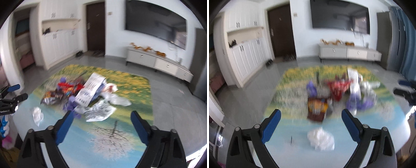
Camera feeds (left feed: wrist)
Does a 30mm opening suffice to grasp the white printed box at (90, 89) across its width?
Nope
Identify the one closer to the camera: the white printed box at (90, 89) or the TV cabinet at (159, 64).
The white printed box
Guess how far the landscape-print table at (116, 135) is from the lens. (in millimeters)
198mm
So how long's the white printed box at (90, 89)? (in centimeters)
13.4cm
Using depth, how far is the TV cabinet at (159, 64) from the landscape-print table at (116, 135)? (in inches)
68.8in
